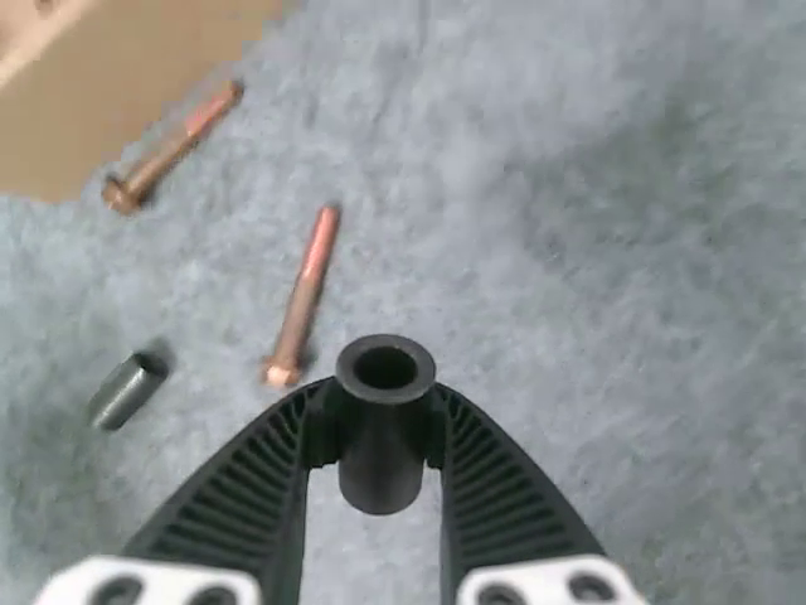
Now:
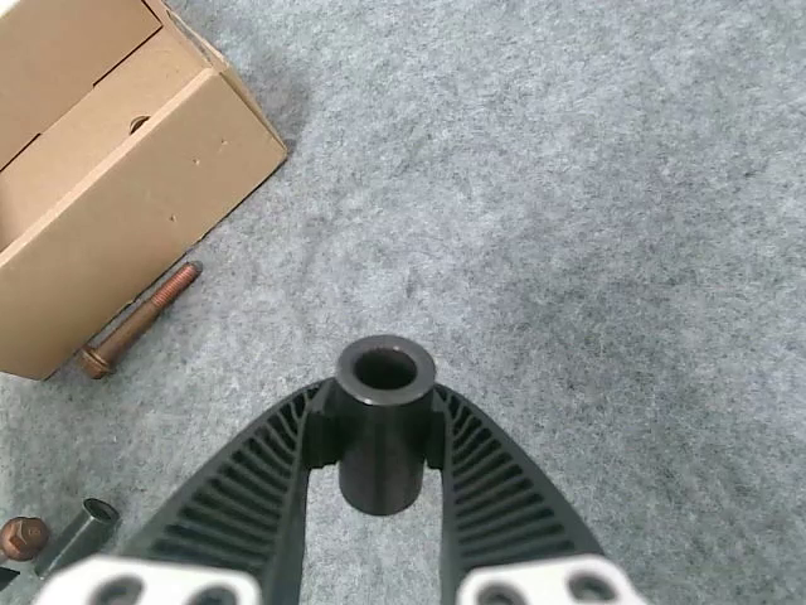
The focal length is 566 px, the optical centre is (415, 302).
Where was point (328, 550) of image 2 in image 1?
hidden
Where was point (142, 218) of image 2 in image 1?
[174, 24]
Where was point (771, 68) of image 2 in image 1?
out of view
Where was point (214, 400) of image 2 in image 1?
[267, 262]
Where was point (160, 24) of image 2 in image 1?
out of view
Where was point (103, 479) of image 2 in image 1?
[146, 329]
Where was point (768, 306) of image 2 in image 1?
out of view
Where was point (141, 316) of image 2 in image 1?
[174, 149]
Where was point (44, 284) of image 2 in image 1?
[56, 102]
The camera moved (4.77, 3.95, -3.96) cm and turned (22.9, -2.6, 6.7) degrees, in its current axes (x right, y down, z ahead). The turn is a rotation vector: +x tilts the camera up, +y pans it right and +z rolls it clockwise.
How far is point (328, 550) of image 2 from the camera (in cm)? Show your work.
Same point in image 1: hidden, so can't triangulate
Estimated depth: about 22.8 cm
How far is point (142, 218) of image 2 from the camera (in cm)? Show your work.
Same point in image 1: (174, 24)
Lens distortion: small
Without the rotation = (174, 24) rotated by (-22.9, 2.6, -6.7) degrees = (210, 296)
Shift in y = 296 - 218 = 78 px
Pixels from centre = 296 - 302 = -6 px
Depth = (focal length * move down - pixels from centre * move ahead) / shift = (566 * 3.95 - (-6) * (-3.96)) / 78 = (2235.7 - 23.76) / 78 = 2211.94 / 78 = 28.4 cm
